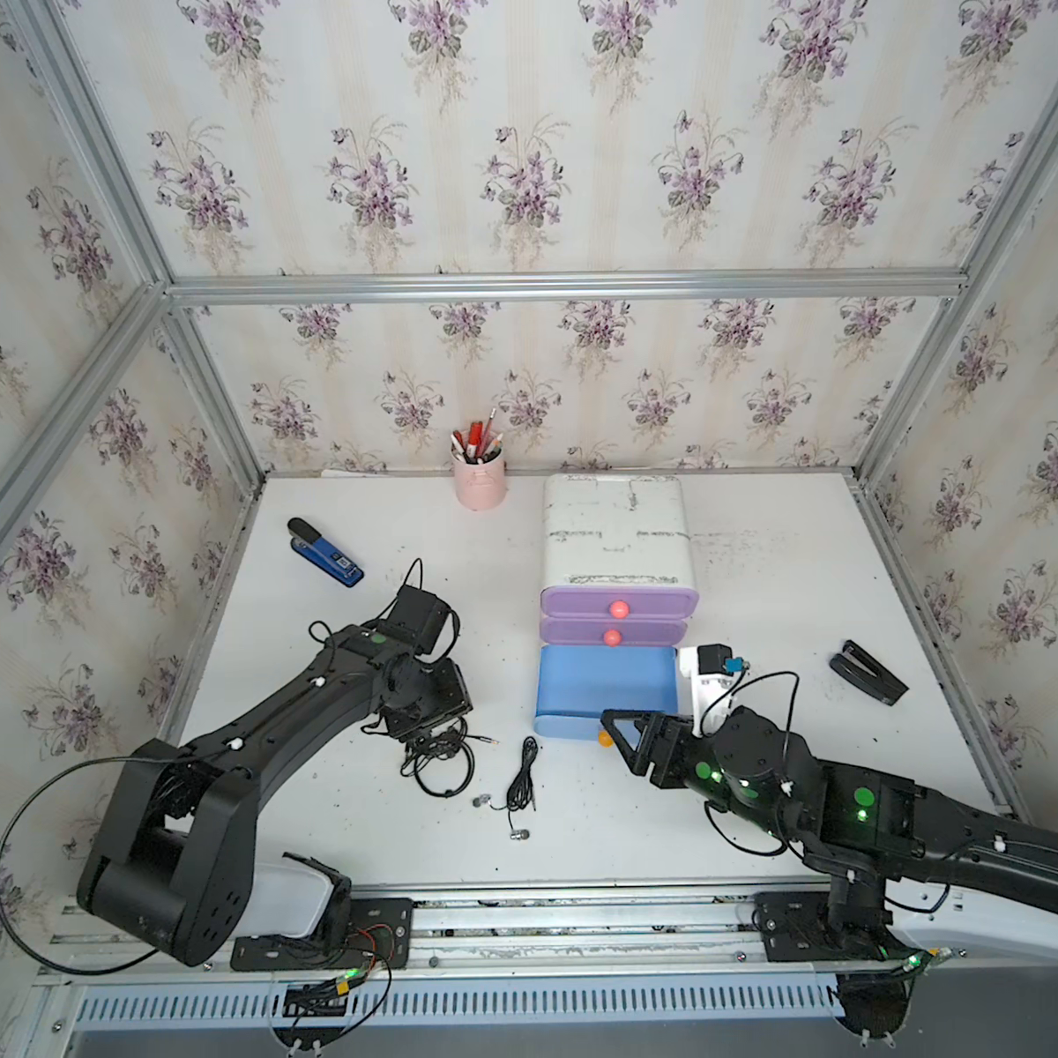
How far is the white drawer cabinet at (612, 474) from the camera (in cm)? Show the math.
Actual size ≈ 18.9 cm
Edges: (544, 474), (679, 473)
Apparent size = √((679 − 544)² + (474 − 473)²) = 135 px
Focal length ≈ 640 px
Depth = focal length × actual size / apparent size = 640 × 18.9 / 135 = 89.6 cm
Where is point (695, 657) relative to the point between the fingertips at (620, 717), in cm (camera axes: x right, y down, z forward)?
6.9, -7.7, -5.7
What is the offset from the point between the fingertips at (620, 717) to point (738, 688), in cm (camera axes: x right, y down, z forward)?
10.4, -5.3, -8.9
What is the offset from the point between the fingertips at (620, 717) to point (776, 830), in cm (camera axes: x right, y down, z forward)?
11.5, 5.3, -15.9
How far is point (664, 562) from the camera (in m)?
0.836
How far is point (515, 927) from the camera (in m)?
0.762
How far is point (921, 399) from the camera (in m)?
1.112
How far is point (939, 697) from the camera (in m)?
0.954
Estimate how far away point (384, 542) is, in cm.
112.7
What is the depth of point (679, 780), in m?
0.632
